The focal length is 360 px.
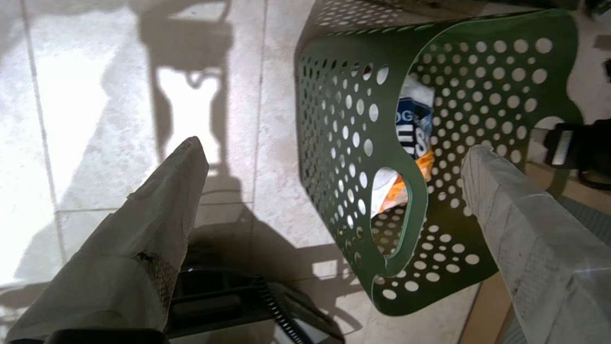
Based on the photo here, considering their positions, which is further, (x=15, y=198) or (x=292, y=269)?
(x=292, y=269)

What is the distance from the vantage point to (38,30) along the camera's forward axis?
508mm

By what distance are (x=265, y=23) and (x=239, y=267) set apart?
494 mm

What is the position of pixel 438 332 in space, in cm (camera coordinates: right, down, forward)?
(41.7, 50.3, 109.6)

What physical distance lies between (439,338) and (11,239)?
1131 millimetres

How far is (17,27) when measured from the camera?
0.50 m

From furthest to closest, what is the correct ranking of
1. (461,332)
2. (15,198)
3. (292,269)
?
(461,332)
(292,269)
(15,198)

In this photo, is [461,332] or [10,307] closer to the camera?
[10,307]

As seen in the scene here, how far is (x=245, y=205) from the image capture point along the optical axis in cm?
72.4

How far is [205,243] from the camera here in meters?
0.71

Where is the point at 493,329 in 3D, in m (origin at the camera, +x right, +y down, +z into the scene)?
(0.520, 0.436, 0.963)

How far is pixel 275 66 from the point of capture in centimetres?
65.2

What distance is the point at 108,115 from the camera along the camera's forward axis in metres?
0.58

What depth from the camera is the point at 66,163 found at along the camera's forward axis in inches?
22.51

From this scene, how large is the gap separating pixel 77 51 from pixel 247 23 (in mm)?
273

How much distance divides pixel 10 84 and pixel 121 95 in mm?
148

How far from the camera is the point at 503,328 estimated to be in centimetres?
93.7

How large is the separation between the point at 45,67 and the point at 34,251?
30.7cm

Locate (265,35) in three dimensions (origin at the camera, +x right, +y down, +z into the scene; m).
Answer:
(-0.071, -0.242, 0.628)

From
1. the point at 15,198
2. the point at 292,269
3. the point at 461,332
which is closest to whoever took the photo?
the point at 15,198

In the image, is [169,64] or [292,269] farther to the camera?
[292,269]

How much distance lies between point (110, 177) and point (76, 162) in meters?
0.06

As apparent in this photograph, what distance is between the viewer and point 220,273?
2.078ft
